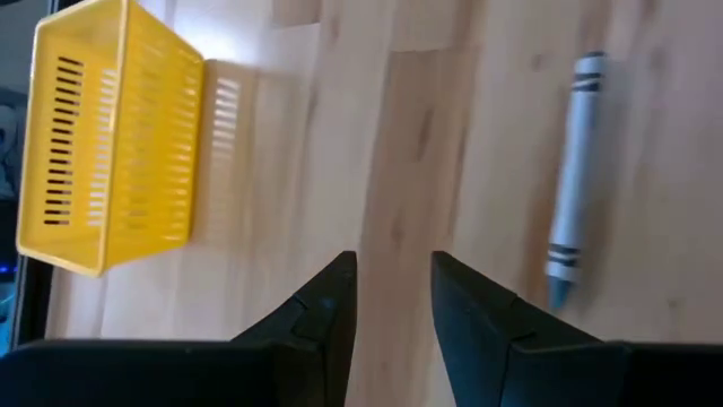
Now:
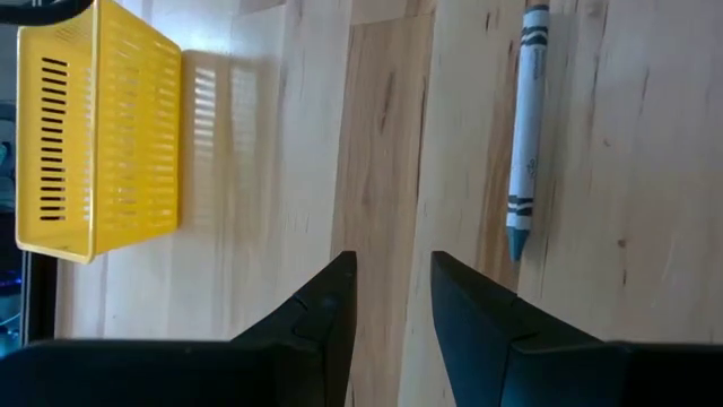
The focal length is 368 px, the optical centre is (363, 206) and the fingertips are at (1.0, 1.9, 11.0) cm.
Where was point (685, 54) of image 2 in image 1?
out of view
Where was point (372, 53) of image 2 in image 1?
[410, 82]
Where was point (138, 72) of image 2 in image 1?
[158, 79]
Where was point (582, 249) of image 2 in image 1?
[628, 305]
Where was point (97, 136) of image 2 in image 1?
[117, 144]
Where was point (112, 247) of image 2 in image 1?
[122, 260]
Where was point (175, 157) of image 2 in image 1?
[191, 169]
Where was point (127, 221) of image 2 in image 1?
[138, 233]
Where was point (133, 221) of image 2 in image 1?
[145, 233]
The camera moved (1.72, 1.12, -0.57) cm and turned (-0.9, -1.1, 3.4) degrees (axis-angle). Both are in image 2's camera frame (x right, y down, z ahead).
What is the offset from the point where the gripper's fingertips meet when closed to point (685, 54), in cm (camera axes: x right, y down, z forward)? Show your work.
In image 1: out of view, so can't triangulate
Depth ≈ 11.3 cm
Right of the camera = (x − centre x) × depth / focal length = (685 − 363) × 11.3 / 368 = 9.9 cm
Down from the camera = (y − centre y) × depth / focal length = (54 − 206) × 11.3 / 368 = -4.7 cm
Offset = (right, down, depth) − fingertips = (9.9, -4.7, 11.3) − (1.0, 1.9, 11.0) = (8.9, -6.6, 0.3) cm
Between the fingers? no
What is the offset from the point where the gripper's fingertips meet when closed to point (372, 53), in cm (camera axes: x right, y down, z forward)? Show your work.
In image 1: (410, 82)
Lens distortion: small
With the camera's turn undone = (410, 82) rotated by (0.9, 1.1, -3.4) degrees = (410, 72)
Disparity in x = 410 − 372 = 38 px
Pixels from centre = 410 − 363 = 47 px
Depth = (focal length × move right − pixels from centre × move ahead) / disparity = (368 × 1.72 − 47 × (-0.57)) / 38 = (632.96 − (-26.79)) / 38 = 659.75 / 38 = 17.4 cm
Right of the camera = (x − centre x) × depth / focal length = (372 − 363) × 17.4 / 368 = 0.4 cm
Down from the camera = (y − centre y) × depth / focal length = (53 − 206) × 17.4 / 368 = -7.2 cm
Offset = (right, down, depth) − fingertips = (0.4, -7.2, 17.4) − (1.0, 1.9, 11.0) = (-0.6, -9.1, 6.4) cm
Between the fingers? no
